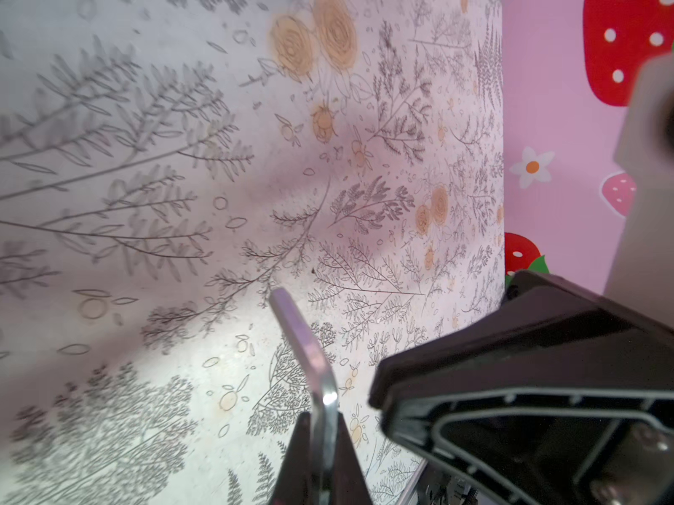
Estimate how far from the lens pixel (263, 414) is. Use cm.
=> 15.1 centimeters
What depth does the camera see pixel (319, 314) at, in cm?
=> 18.1 centimeters
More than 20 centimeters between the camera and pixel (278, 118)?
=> nope
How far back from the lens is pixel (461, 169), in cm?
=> 34.6 centimeters
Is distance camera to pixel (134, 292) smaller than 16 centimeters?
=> yep
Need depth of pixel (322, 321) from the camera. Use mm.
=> 182 millimeters
